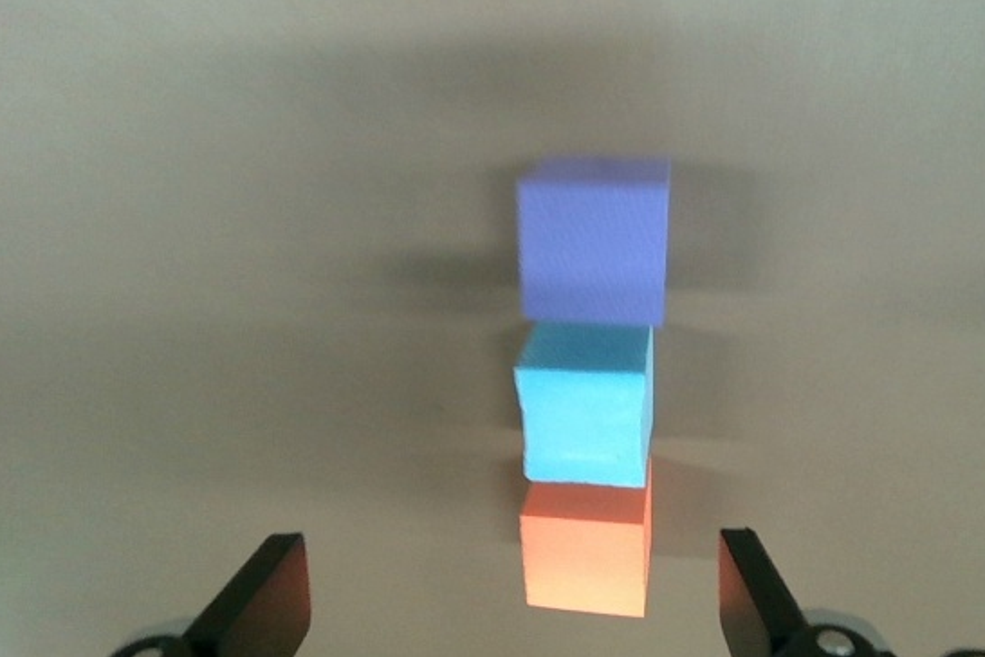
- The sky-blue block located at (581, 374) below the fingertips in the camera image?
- No.
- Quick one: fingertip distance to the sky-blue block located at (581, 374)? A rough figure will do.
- 0.14 metres away.
